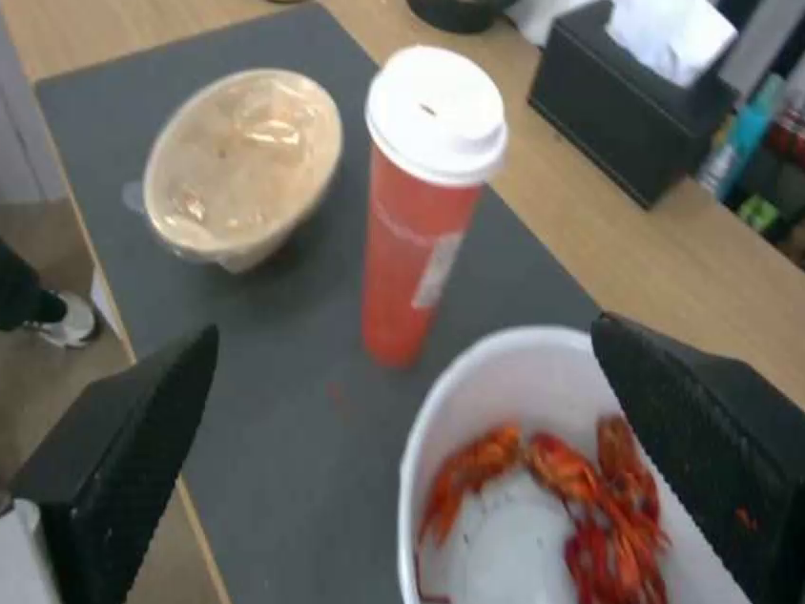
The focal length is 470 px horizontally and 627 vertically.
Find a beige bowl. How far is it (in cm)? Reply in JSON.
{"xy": [246, 156], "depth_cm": 47.6}
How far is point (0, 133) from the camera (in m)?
1.247
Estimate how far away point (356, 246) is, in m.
0.472
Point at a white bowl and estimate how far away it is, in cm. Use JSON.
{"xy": [538, 379], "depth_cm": 34.2}
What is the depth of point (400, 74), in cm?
28.5
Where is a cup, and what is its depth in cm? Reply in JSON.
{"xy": [433, 107], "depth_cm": 27.1}
